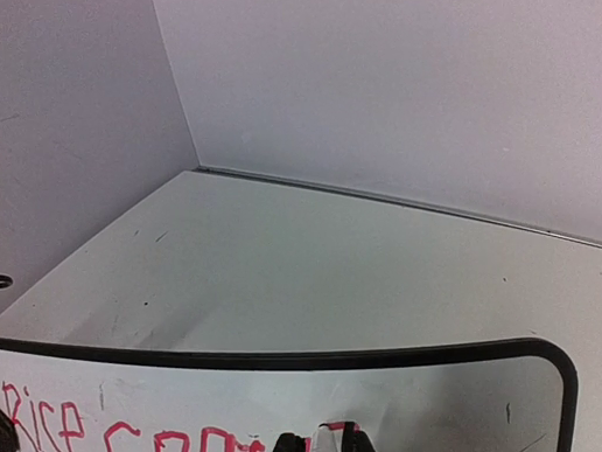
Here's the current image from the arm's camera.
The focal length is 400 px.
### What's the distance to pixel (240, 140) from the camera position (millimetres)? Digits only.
728

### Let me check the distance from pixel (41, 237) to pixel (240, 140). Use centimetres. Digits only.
39.6

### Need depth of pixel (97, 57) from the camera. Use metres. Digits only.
0.600

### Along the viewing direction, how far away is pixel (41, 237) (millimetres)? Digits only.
583

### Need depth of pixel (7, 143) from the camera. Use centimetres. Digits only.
50.8

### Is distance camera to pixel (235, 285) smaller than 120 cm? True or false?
true

